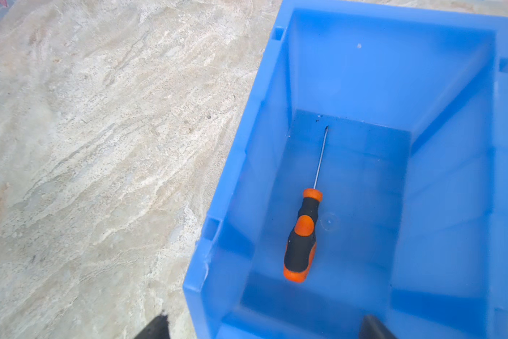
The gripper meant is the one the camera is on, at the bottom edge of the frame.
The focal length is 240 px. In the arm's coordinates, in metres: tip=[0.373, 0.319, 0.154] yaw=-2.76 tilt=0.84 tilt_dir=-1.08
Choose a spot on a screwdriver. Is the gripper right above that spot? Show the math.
Screwdriver: at (302, 232)
Where the gripper would land: (285, 305)
Offset right in the picture ≈ 0.019 m
Offset up in the picture ≈ 0.057 m
Picture right, in the arm's axes = (cos(yaw), sin(yaw)) = (cos(-2.76), sin(-2.76)) = (-0.928, -0.372)
Picture up, in the arm's axes = (-sin(yaw), cos(yaw)) = (0.372, -0.928)
Move = offset right × picture right + offset up × picture up = 0.019 × (-0.928, -0.372) + 0.057 × (0.372, -0.928) = (0.004, -0.060) m
Goal = tip + move = (0.373, 0.319) + (0.004, -0.060) = (0.377, 0.259) m
Distance to move = √(0.004² + (-0.060)²) = 0.060 m
Lined up (within 0.02 m)? 0.060 ≥ 0.02, so no
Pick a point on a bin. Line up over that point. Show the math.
Bin: at (398, 12)
Where the gripper would land: (285, 305)
Offset right in the picture ≈ 0.092 m
Offset up in the picture ≈ 0.183 m
Picture right, in the arm's axes = (cos(yaw), sin(yaw)) = (cos(-2.76), sin(-2.76)) = (-0.928, -0.372)
Picture up, in the arm's axes = (-sin(yaw), cos(yaw)) = (0.372, -0.928)
Move = offset right × picture right + offset up × picture up = 0.092 × (-0.928, -0.372) + 0.183 × (0.372, -0.928) = (-0.017, -0.204) m
Goal = tip + move = (0.373, 0.319) + (-0.017, -0.204) = (0.356, 0.115) m
Distance to move = √((-0.017)² + (-0.204)²) = 0.205 m
Lined up already (within 0.02 m)? 0.205 ≥ 0.02, so no
